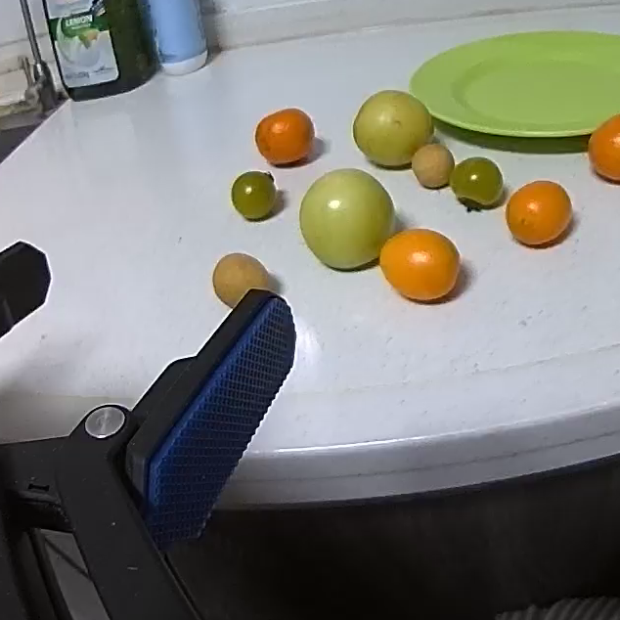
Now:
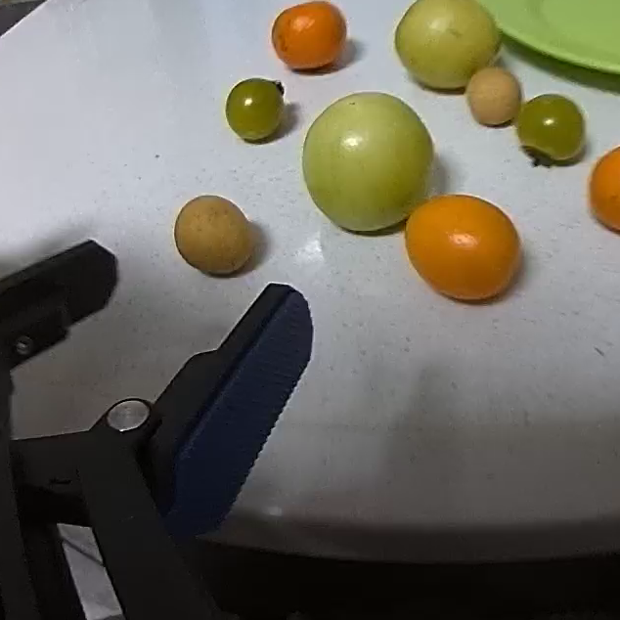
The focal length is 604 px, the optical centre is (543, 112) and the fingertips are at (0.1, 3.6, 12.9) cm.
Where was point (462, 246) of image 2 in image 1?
[420, 261]
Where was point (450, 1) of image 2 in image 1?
[391, 98]
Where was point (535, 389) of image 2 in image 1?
[480, 351]
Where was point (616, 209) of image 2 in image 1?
[525, 229]
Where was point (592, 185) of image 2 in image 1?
[507, 215]
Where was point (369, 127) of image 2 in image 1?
[346, 192]
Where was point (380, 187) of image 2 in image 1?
[359, 233]
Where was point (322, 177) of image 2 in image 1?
[316, 231]
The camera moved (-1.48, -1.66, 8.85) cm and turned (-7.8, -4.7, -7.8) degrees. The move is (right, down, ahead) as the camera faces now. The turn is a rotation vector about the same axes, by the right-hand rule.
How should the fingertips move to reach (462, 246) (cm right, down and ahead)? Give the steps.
Match in image 1: (420, 261)
Lens distortion: small
With the camera's turn undone = (420, 261) rotated by (7.8, 4.7, 7.8) degrees = (460, 161)
Shift in y = 161 − 246 = -85 px
Pixels from centre = 161 − 112 = 49 px
Depth = (focal length × move down − pixels from centre × move ahead) / shift = (604 × (-1.66) − 49 × 8.85) / (-85) = (-1002.64 − 433.65) / (-85) = -1436.29 / (-85) = 16.9 cm
Right of the camera = (x − centre x) × depth / focal length = (462 − 543) × 16.9 / 604 = -2.3 cm
Down from the camera = (y − centre y) × depth / focal length = (246 − 112) × 16.9 / 604 = 3.7 cm
Offset = (right, down, depth) − fingertips = (-2.3, 3.7, 16.9) − (0.1, 3.6, 12.9) = (-2.4, 0.1, 4.0) cm
Between the fingers? no
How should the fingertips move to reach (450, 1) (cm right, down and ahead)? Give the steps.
Match in image 1: (391, 98)
Lens distortion: small
With the camera's turn undone = (391, 98) rotated by (7.8, 4.7, 7.8) degrees = (450, -1)
Shift in y = -1 − 1 = -2 px, too small to triangulate
Estimated depth ≈ 28.5 cm
Right of the camera ≈ -4.5 cm
Down from the camera ≈ -5.4 cm
Offset = (right, down, depth) − fingertips = (-4.5, -5.4, 28.5) − (0.1, 3.6, 12.9) = (-4.6, -9.0, 15.6) cm
Between the fingers? no
